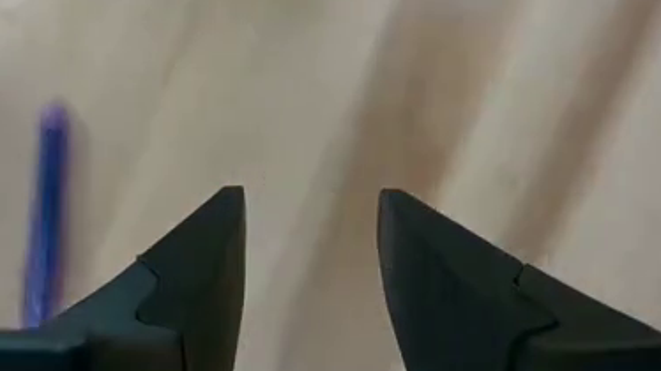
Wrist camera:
From the hand's current position, the purple marker is to the left.
The fingertips would draw level with the purple marker after a forward move of 95 mm.
Per the wrist feed, pointing the jaws at the purple marker needs a move down.
